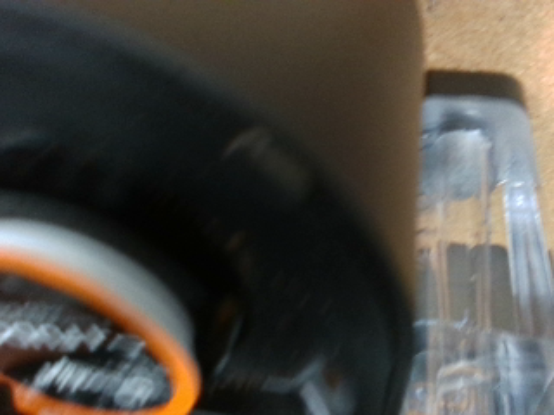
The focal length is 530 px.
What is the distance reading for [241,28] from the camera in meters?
0.062

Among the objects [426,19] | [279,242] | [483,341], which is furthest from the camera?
[426,19]

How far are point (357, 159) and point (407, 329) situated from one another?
0.028 m

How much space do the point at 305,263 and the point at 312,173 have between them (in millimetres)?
27

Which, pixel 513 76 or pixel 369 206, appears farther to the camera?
pixel 513 76

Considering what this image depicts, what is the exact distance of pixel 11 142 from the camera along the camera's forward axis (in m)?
0.079

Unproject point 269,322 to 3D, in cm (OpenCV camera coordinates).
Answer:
(-0.3, 2.2, 9.9)

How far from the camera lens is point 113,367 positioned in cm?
9.1

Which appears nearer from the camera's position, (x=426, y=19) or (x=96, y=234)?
(x=96, y=234)

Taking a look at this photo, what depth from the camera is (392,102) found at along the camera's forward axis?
86 millimetres

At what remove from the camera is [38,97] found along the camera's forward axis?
71mm

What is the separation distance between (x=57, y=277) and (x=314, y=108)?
0.147 ft

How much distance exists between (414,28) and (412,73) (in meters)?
0.016

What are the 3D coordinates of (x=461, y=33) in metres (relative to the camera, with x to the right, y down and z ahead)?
(0.108, -0.107, 0.329)

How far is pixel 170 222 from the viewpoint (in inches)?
3.24

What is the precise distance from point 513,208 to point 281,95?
27.2cm

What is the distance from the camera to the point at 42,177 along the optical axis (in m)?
0.079

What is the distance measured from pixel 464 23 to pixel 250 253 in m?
0.290

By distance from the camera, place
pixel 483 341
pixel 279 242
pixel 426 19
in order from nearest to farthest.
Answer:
pixel 279 242, pixel 483 341, pixel 426 19

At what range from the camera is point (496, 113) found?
32.6 centimetres

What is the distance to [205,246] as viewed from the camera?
0.281ft

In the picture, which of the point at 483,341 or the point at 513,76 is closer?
the point at 483,341

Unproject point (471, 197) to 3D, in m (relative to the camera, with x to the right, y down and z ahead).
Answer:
(0.105, -0.005, 0.300)
